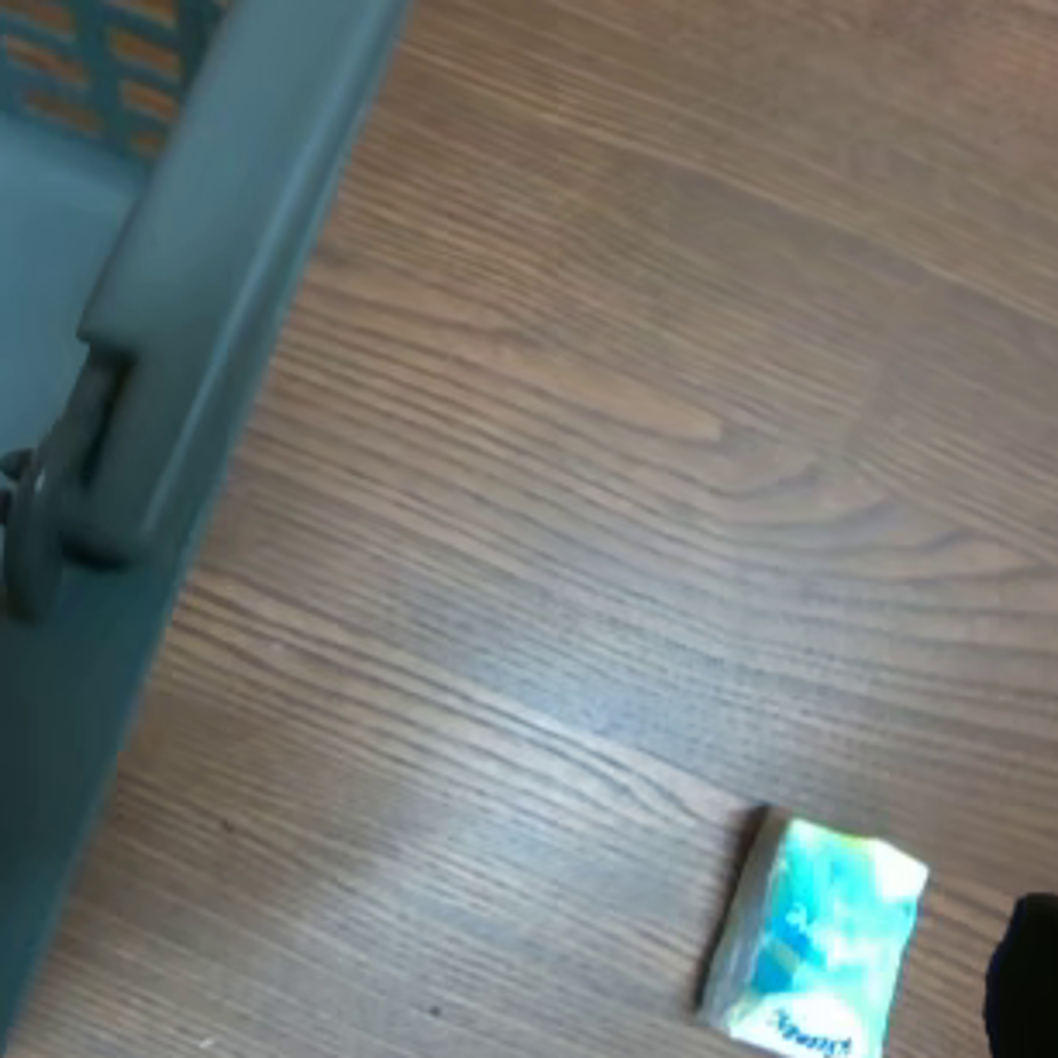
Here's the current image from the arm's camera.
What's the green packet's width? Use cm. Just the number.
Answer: 5.4
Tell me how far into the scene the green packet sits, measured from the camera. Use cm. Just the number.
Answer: 35.2
